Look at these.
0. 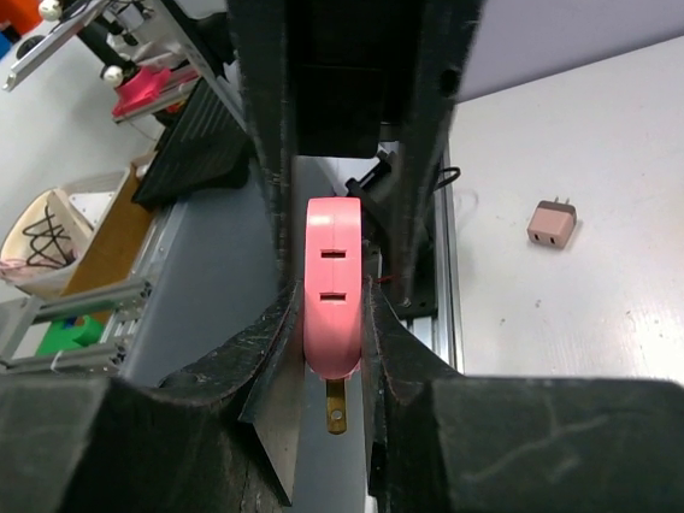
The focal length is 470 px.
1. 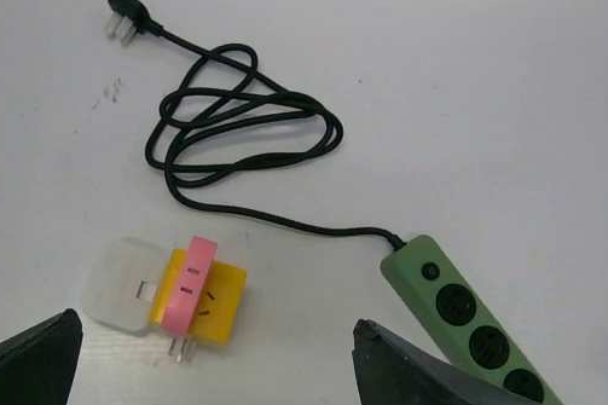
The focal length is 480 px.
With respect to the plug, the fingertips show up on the right side of the frame.
